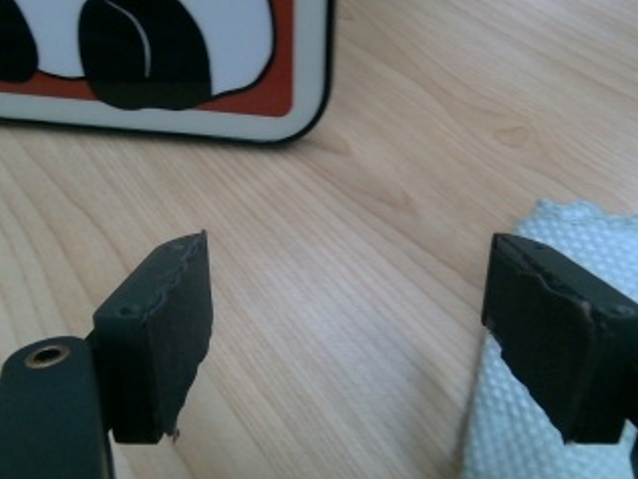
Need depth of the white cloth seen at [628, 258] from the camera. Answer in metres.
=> approx. 0.128 m
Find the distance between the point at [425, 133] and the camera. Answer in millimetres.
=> approx. 184 mm
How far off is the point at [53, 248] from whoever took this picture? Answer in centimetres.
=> approx. 16.0 cm
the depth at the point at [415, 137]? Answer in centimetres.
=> approx. 18.3 cm
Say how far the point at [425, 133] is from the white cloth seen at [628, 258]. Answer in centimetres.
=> approx. 8.8 cm
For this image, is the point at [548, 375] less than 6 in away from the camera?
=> yep
